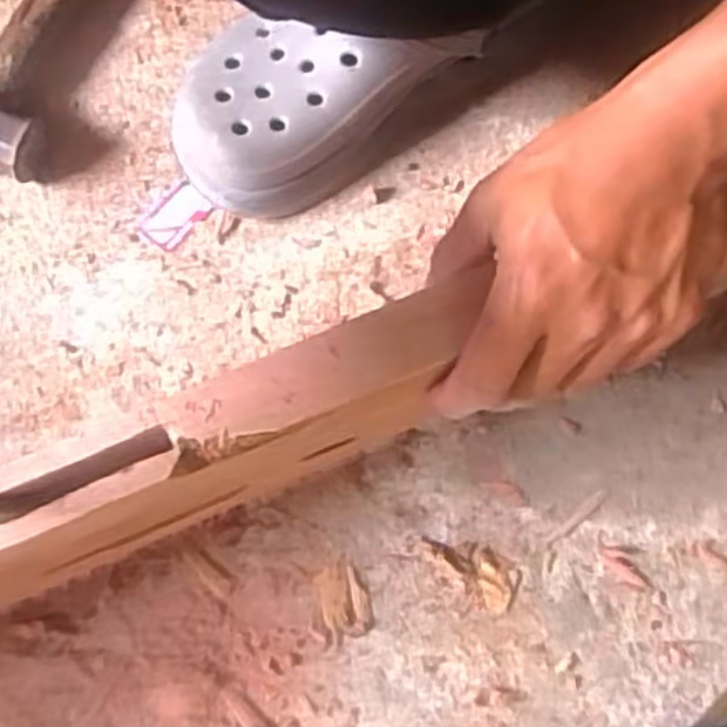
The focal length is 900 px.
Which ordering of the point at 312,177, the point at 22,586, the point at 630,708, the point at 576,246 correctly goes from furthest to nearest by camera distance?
the point at 312,177, the point at 630,708, the point at 22,586, the point at 576,246

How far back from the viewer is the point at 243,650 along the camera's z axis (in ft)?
1.490

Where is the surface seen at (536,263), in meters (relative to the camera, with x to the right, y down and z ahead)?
(0.063, -0.038, 0.329)

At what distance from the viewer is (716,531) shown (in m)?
0.470

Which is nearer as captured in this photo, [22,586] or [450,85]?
[22,586]

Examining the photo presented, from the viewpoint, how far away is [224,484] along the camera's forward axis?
38.7 cm

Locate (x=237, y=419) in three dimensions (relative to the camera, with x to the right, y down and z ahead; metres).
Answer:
(-0.049, 0.020, 0.344)

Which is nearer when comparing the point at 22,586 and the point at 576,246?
the point at 576,246

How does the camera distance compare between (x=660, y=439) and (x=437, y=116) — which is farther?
(x=437, y=116)

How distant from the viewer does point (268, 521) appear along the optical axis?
1.554 feet

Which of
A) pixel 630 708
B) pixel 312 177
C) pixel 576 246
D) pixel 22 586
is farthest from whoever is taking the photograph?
pixel 312 177

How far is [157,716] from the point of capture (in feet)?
1.463

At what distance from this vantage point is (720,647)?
1.494 ft

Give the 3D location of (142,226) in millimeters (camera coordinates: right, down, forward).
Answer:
(-133, -83, 527)

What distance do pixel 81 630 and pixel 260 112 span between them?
28.7 centimetres

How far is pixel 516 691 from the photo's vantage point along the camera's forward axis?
0.449 meters

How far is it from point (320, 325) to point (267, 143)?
0.344 ft

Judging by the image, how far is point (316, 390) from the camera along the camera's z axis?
0.345 m

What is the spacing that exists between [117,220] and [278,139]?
0.115 meters

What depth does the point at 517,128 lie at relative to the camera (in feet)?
1.774

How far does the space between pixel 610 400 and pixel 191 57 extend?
0.335 m

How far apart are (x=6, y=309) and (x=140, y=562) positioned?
16.8 cm

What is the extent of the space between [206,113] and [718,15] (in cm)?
27.4
